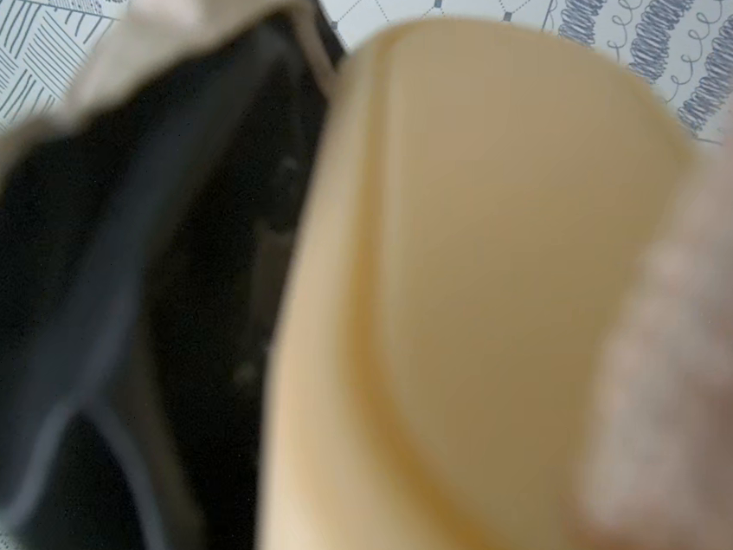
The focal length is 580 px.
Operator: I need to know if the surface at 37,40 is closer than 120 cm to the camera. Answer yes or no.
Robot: Yes.
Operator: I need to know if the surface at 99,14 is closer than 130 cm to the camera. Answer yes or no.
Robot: Yes.
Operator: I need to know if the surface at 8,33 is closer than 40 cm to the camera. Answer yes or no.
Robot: No.
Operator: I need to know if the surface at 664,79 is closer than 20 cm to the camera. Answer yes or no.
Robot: No.
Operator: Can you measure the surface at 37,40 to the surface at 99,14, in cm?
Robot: Roughly 8.9 cm in a straight line.
